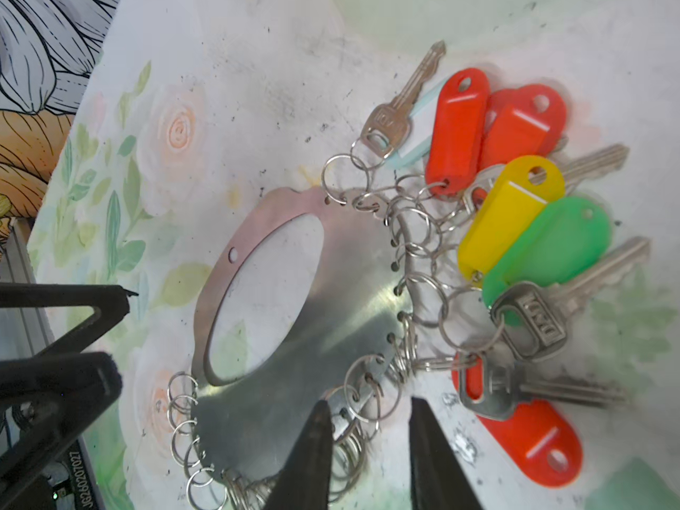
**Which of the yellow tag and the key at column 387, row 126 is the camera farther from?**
the key

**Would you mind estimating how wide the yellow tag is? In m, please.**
~0.017 m

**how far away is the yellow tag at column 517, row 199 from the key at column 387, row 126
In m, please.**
~0.068 m

